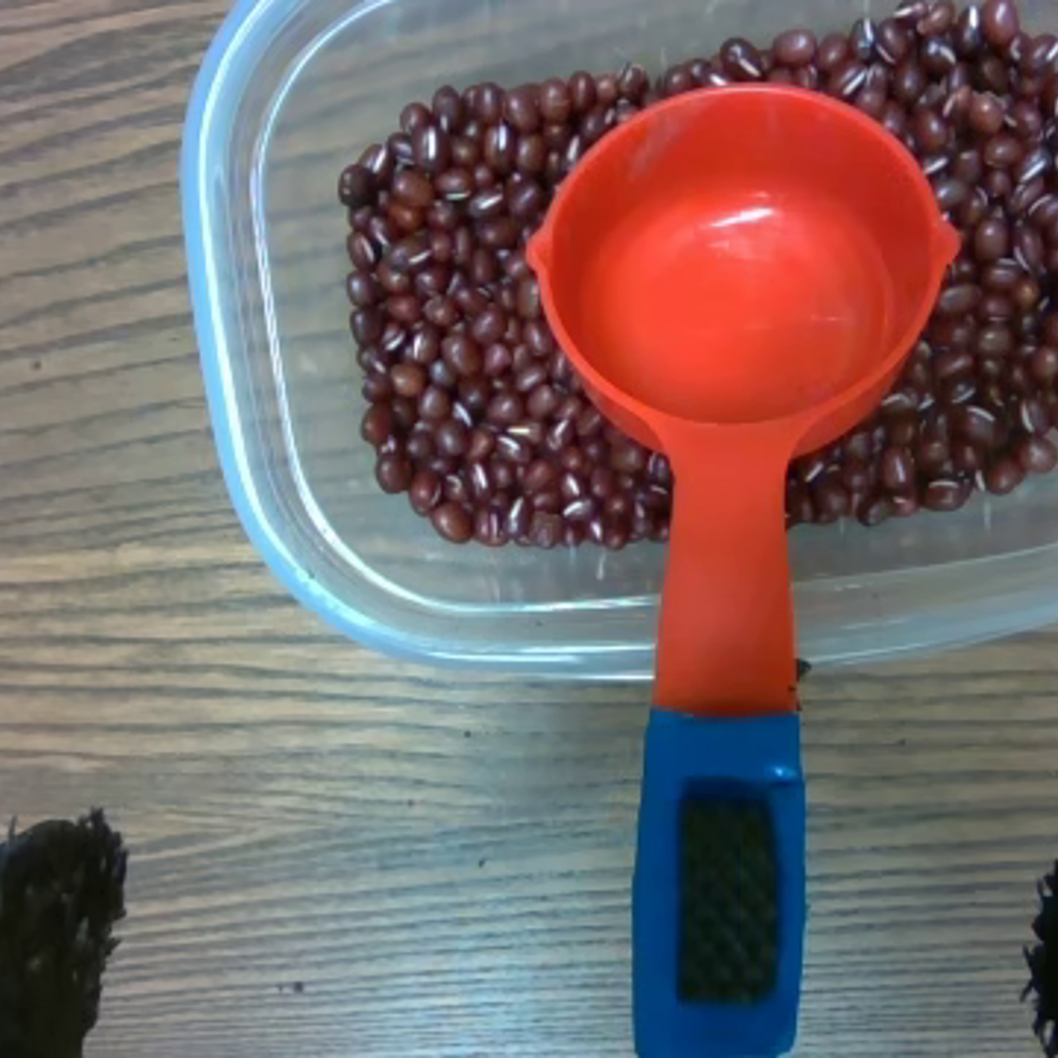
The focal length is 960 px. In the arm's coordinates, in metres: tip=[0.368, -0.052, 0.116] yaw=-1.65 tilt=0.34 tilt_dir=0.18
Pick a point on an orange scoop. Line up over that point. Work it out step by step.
Orange scoop: pixel (747, 245)
Where the gripper would land: (625, 704)
Gap right in the picture ≈ 0.019 m
Gap up in the picture ≈ 0.076 m
Picture right, in the arm's axes = (cos(yaw), sin(yaw)) = (cos(-1.65), sin(-1.65)) = (-0.079, -0.997)
Picture up, in the arm's axes = (-sin(yaw), cos(yaw)) = (0.997, -0.079)
Move = gap right × picture right + gap up × picture up = 0.019 × (-0.079, -0.997) + 0.076 × (0.997, -0.079) = (0.074, -0.025) m
New position = tip + move = (0.368, -0.052) + (0.074, -0.025) = (0.442, -0.077) m
Length of the move = √(0.074² + (-0.025)²) = 0.078 m
Already lined up (within 0.02 m)? 0.078 ≥ 0.02, so no
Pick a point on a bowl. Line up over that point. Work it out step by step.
Bowl: pixel (930, 583)
Where the gripper would land: (625, 704)
Gap right in the picture ≈ 0.045 m
Gap up in the picture ≈ 0.022 m
Picture right, in the arm's axes = (cos(yaw), sin(yaw)) = (cos(-1.65), sin(-1.65)) = (-0.079, -0.997)
Picture up, in the arm's axes = (-sin(yaw), cos(yaw)) = (0.997, -0.079)
Move = gap right × picture right + gap up × picture up = 0.045 × (-0.079, -0.997) + 0.022 × (0.997, -0.079) = (0.018, -0.047) m
New position = tip + move = (0.368, -0.052) + (0.018, -0.047) = (0.386, -0.099) m
Length of the move = √(0.018² + (-0.047)²) = 0.050 m
Already lined up (within 0.02 m)? 0.050 ≥ 0.02, so no
